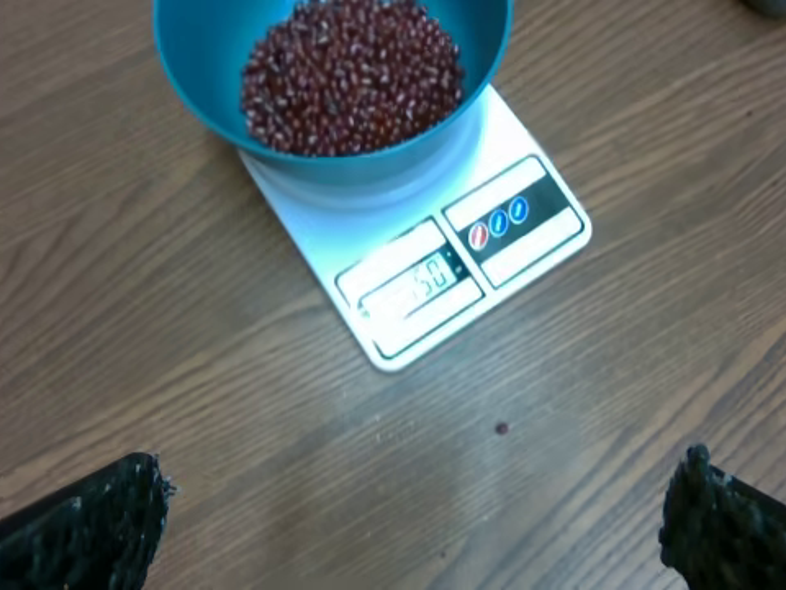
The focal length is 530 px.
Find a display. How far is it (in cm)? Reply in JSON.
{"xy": [428, 279], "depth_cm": 30.3}
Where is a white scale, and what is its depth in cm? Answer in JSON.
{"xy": [424, 245], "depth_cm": 30.4}
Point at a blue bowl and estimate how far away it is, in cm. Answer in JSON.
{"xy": [210, 31], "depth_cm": 27.6}
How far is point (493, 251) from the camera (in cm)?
30.7
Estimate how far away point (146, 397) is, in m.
0.30
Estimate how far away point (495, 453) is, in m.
0.30
